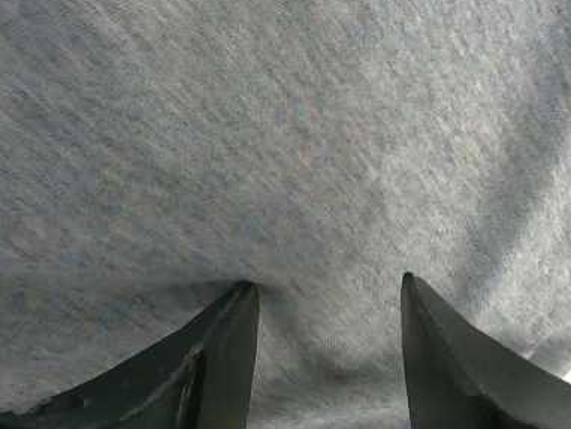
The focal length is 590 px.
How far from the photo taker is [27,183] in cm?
11.8

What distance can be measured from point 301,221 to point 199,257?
0.086ft

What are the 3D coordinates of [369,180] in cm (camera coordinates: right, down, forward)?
(2.2, -0.9, 14.8)

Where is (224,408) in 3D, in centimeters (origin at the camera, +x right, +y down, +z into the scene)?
(-1.1, 3.5, 10.7)

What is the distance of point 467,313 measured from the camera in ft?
0.612

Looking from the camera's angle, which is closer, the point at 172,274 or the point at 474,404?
the point at 474,404

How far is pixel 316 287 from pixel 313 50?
6.4 cm

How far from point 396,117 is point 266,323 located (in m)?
0.064

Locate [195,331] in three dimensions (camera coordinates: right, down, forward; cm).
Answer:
(-1.6, 2.1, 10.7)

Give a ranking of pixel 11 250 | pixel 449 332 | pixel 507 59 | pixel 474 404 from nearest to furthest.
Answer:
pixel 474 404 < pixel 449 332 < pixel 11 250 < pixel 507 59

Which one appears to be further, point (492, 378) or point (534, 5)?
point (534, 5)

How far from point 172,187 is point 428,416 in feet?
0.232

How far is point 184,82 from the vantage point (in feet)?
0.393

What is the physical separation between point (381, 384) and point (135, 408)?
12.8 centimetres

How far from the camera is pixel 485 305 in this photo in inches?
7.45

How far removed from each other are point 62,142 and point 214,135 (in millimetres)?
30

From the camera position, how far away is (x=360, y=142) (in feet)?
0.466

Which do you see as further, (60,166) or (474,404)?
(60,166)

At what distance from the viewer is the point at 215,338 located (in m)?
0.103

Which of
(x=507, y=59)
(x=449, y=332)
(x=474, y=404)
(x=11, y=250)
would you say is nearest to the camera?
(x=474, y=404)

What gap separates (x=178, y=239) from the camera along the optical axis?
0.449ft

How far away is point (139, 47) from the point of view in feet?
0.372

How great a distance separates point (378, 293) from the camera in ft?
0.555
